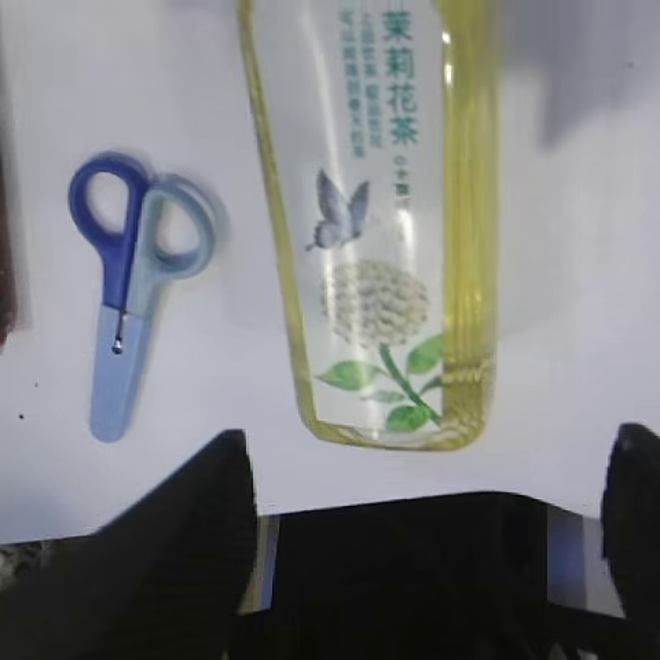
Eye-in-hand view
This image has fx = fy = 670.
<question>If you crop this photo from the top edge downward, is the bottle seen at column 371, row 90 the last of the two to be cut away, compared with the blue scissors seen at column 136, row 267?</question>
<answer>No</answer>
<question>Towing the bottle seen at column 371, row 90 and the blue scissors seen at column 136, row 267 away from the lens together, is the blue scissors seen at column 136, row 267 the trailing one?</question>
<answer>No</answer>
<question>As a shutter curtain closes across the frame starting from the right, which is hidden last, the blue scissors seen at column 136, row 267 or the bottle seen at column 371, row 90?</question>
<answer>The blue scissors</answer>
<question>Suppose the picture is rotated 180 degrees. Which side of the gripper would the blue scissors seen at column 136, row 267 then be on, right or left?</question>
<answer>Right</answer>
